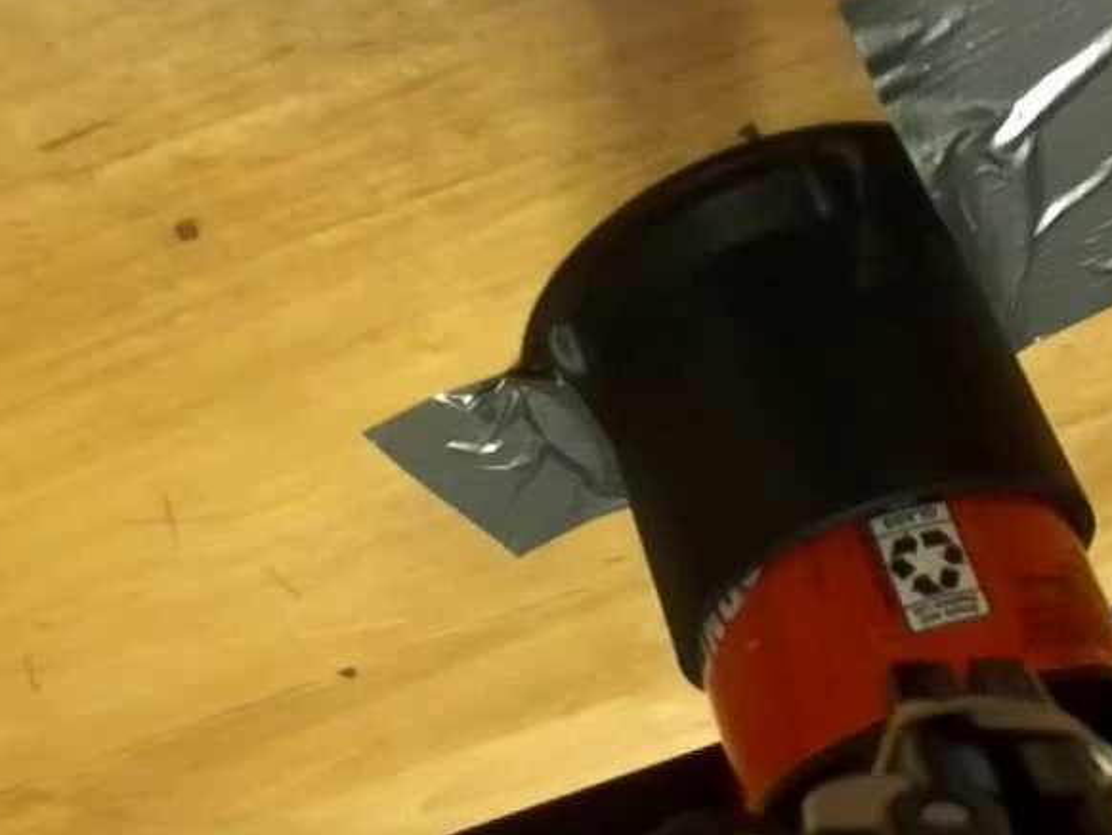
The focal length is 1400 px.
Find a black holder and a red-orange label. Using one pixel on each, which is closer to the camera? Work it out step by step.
Black holder: at (799, 356), depth ~ 23.1 cm
Red-orange label: at (847, 633), depth ~ 20.7 cm
Depths: 20.7 < 23.1
Closer to the camera: red-orange label
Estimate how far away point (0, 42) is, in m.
0.18
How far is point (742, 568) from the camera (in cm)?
22.2
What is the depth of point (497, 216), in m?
0.24
